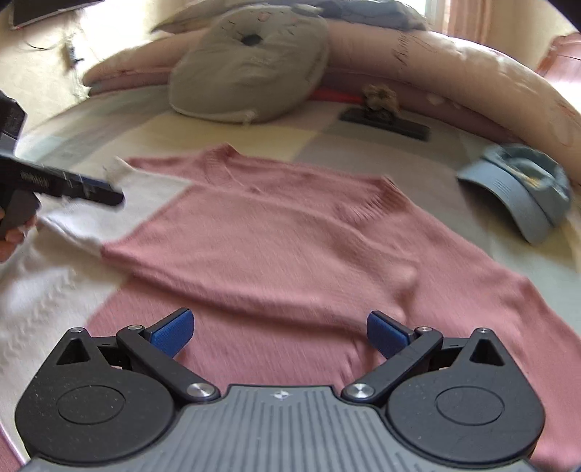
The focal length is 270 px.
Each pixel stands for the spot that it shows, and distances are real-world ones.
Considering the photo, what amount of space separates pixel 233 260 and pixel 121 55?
107.0 centimetres

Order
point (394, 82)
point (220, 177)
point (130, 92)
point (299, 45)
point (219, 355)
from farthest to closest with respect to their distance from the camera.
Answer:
point (130, 92) > point (394, 82) > point (299, 45) > point (220, 177) > point (219, 355)

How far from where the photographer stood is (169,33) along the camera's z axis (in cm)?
67.4

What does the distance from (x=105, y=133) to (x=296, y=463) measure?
0.61 m

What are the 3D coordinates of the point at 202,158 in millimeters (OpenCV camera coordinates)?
(-93, -108, 302)

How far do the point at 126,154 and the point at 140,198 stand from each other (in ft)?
0.49

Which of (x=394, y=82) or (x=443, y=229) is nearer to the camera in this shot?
(x=443, y=229)

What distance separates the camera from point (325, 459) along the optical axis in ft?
0.12

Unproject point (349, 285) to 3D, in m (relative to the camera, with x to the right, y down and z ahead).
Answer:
(0.046, 0.024, 0.179)

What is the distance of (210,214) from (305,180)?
10.1 centimetres

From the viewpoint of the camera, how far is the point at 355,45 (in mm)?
427

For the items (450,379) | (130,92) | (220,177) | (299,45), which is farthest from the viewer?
(130,92)

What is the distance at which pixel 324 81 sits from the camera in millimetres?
504

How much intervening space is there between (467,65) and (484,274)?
1.604ft

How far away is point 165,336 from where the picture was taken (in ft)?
0.33

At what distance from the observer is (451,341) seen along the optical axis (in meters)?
0.08

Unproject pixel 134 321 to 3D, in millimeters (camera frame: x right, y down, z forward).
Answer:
(-100, 49, 160)

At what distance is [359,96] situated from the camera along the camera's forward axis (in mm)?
504

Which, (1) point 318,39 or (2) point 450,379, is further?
(1) point 318,39

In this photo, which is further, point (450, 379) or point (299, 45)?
point (299, 45)

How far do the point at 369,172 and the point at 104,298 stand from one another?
29.5 centimetres

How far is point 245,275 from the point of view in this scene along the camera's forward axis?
7.38 inches

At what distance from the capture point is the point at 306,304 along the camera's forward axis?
169 mm
